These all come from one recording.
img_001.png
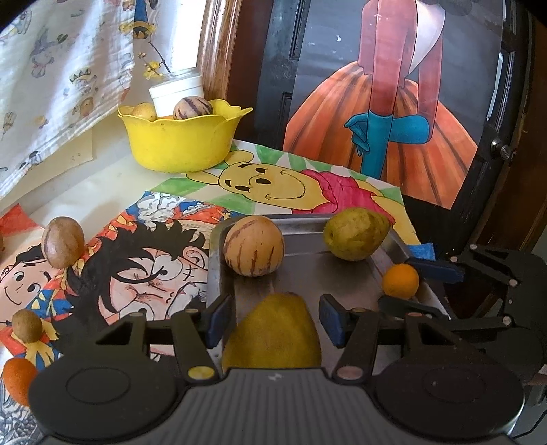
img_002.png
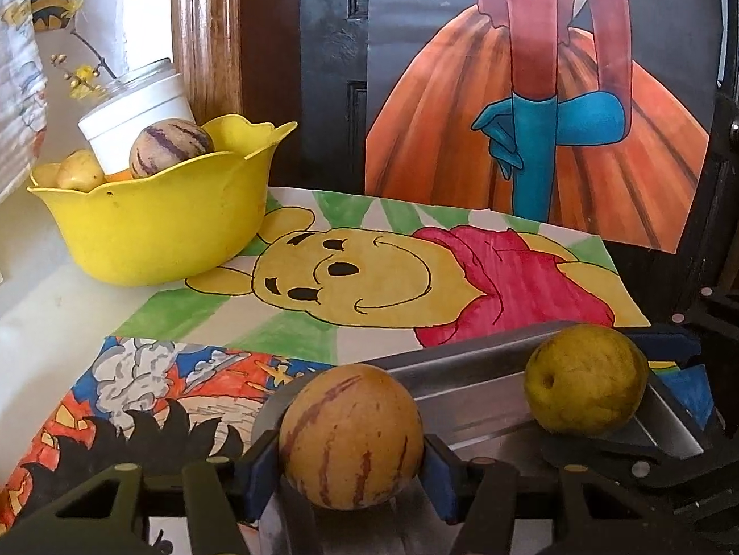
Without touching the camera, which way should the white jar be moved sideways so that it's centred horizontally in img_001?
right
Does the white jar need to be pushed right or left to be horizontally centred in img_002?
right
